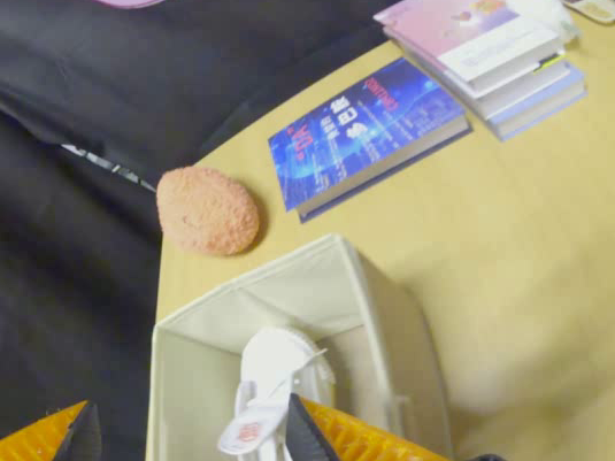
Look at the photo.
Of the two, the cream fabric storage box at x=368, y=297 and the blue book at x=362, y=136, the one nearest the camera is the cream fabric storage box.
Between point x=320, y=275 and point x=123, y=40, the more distant from the lens is point x=123, y=40.
Taking point x=391, y=255 as the reference, point x=300, y=15 is farther away by 0.24 meters.
Between point x=424, y=293 and point x=216, y=79, the one more in the foreground is point x=424, y=293.
In camera coordinates, point x=12, y=110 has a depth of 0.61 meters.
